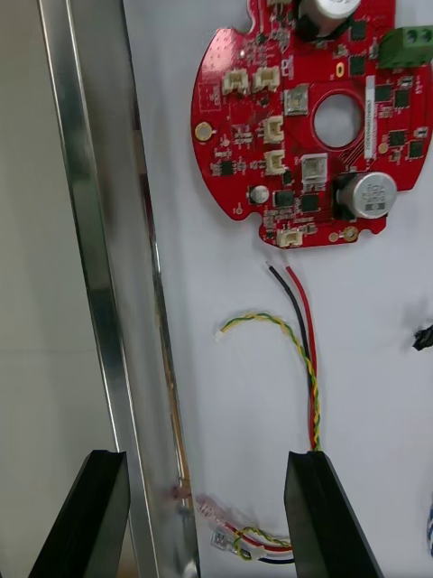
- the round red circuit board at x=299, y=135 z distance from camera: 13.0cm.
- far object the surface at x=313, y=337 vs the surface at x=265, y=178: The surface at x=313, y=337.
- farther from viewpoint the surface at x=85, y=175 vs the surface at x=274, y=411: The surface at x=274, y=411.
- estimated depth of the surface at x=227, y=185: 13.3cm.
- measured depth of the surface at x=172, y=346: 16.9cm.
- estimated depth of the surface at x=89, y=36: 11.8cm.
- spatial distance the surface at x=85, y=175 to the surface at x=265, y=178: 6.5cm.
- the round red circuit board at x=299, y=135 → the surface at x=227, y=185 length: 3.1cm.
